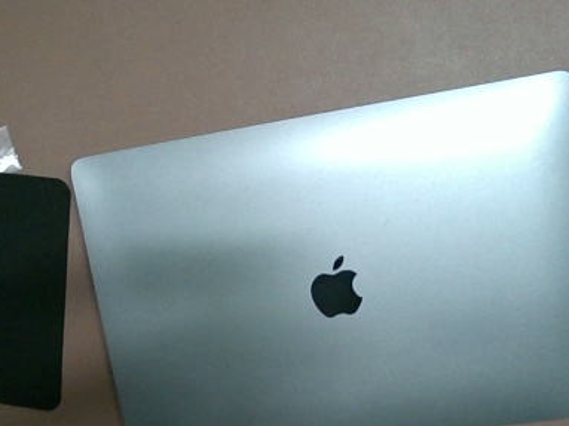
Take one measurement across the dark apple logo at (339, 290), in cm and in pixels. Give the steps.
Real span ~ 3.2 cm
Edge pixels: (319, 310), (356, 276)
Apparent span = sqrt((356 - 319)**2 + (310 - 276)**2) = 50 px
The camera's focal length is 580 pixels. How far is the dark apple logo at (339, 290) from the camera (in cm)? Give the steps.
Depth = focal length * real span / apparent span = 580 * 3.2 / 50 = 37.1 cm
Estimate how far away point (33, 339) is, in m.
0.40
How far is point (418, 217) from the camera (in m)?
0.35
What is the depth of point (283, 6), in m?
0.34
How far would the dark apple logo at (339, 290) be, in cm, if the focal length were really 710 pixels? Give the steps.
Depth = focal length * real span / apparent span = 710 * 3.2 / 50 = 45.4 cm
